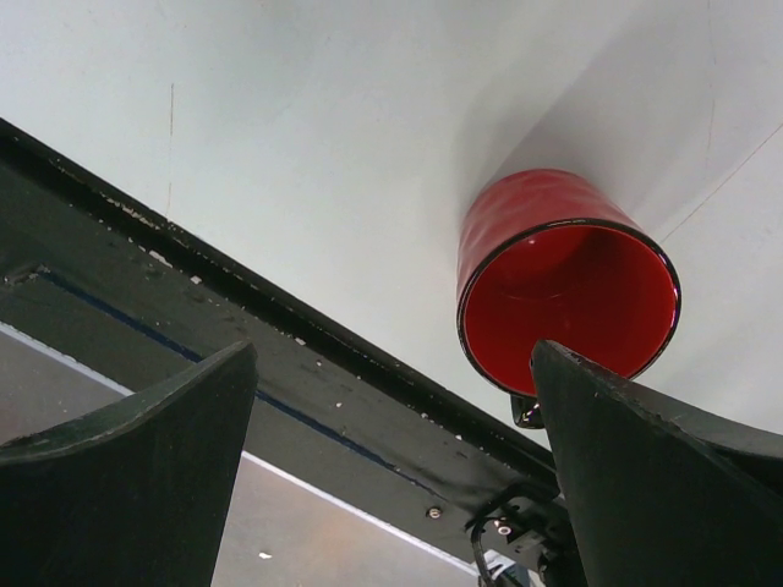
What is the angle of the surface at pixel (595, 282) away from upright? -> About 9 deg.
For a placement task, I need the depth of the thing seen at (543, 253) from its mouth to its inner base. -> About 3.2 inches.
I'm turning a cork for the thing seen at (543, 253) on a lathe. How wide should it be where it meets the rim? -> About 3.2 inches.
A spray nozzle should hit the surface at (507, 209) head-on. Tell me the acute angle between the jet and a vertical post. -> About 87 deg.
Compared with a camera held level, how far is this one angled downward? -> About 60 deg.
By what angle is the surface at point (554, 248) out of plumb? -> About 86 deg.
